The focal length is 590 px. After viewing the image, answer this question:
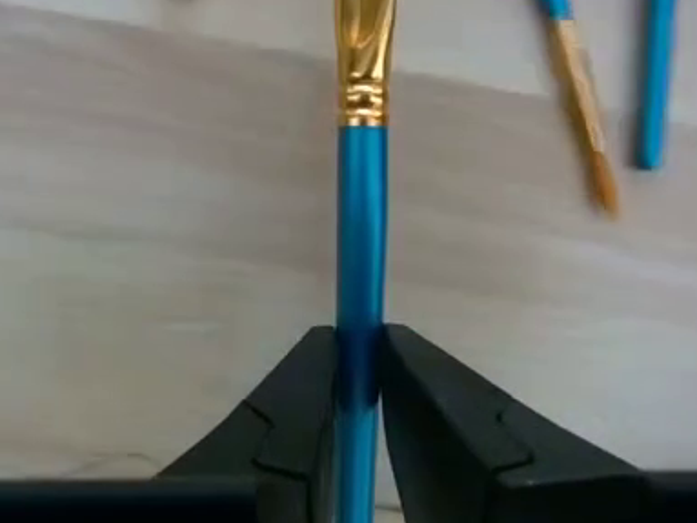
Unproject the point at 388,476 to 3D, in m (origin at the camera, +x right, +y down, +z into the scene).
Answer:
(0.009, 0.049, 0.136)

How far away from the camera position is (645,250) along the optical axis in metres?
0.135

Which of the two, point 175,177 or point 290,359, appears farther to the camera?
point 175,177

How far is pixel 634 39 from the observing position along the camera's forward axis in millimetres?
127

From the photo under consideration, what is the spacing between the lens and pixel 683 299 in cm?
13.8

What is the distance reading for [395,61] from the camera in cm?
12.1

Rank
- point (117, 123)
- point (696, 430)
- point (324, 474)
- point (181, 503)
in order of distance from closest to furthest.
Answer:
point (181, 503) < point (324, 474) < point (117, 123) < point (696, 430)

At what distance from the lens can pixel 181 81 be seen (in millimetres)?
117

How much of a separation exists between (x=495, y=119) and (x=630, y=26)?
34 mm

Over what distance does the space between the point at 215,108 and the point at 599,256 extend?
89mm

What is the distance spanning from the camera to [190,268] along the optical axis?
0.404ft

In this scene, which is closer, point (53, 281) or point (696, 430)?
point (53, 281)

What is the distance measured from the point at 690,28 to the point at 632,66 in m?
0.015

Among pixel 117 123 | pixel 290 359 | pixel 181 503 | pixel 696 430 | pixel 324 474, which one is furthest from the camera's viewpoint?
pixel 696 430

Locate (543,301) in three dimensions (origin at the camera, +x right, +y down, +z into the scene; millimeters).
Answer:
(43, 9, 134)

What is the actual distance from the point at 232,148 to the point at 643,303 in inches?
3.82

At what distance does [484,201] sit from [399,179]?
0.75 inches

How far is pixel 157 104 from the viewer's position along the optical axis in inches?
4.61

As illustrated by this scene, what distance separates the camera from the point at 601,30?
126 mm

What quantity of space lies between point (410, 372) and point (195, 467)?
38 millimetres

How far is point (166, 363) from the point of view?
0.413 feet

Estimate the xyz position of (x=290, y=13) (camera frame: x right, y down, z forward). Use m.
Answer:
(-0.012, -0.050, 0.118)

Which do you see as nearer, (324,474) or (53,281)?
(324,474)
